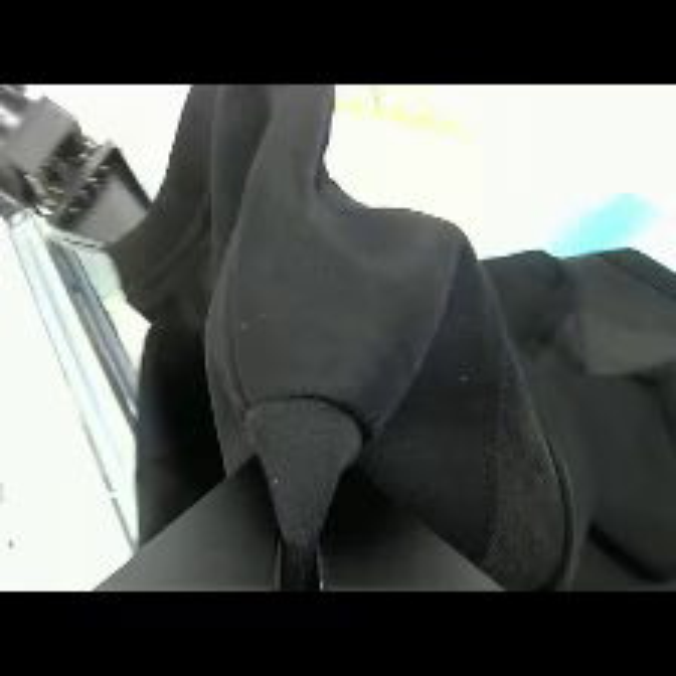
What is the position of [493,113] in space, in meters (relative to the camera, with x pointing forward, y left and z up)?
(0.760, -0.219, 0.287)

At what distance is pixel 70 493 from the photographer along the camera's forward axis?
2.055ft

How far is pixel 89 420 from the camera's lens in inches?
27.02

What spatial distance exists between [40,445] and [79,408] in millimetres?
51

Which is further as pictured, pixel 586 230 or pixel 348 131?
pixel 348 131

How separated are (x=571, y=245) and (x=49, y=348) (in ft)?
1.844

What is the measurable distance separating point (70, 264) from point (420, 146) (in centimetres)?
47.0

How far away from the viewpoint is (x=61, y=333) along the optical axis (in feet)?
2.645

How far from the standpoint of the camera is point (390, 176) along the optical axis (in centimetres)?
76.8

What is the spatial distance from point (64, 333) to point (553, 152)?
0.563 metres

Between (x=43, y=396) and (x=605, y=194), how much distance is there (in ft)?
1.929

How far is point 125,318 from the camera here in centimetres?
78.2

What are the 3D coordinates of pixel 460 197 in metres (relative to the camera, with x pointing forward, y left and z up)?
(0.700, -0.169, 0.179)

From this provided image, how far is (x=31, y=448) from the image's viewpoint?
68.8 cm

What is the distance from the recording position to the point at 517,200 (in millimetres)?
665

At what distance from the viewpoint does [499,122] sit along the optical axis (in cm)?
74.7

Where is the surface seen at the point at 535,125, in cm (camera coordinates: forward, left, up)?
(72.1, -25.1, 25.9)

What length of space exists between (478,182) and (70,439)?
1.575 feet

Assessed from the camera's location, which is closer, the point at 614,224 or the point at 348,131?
the point at 614,224

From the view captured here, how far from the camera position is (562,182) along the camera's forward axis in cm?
65.6
